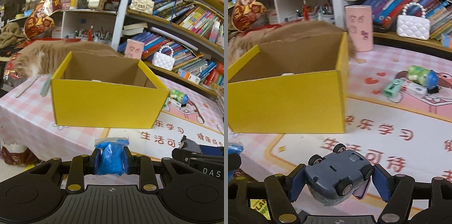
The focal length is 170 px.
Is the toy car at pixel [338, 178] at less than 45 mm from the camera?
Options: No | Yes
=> No
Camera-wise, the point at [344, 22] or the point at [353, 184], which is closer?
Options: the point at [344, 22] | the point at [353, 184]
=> the point at [353, 184]
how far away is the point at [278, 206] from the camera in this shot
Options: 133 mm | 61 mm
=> 61 mm
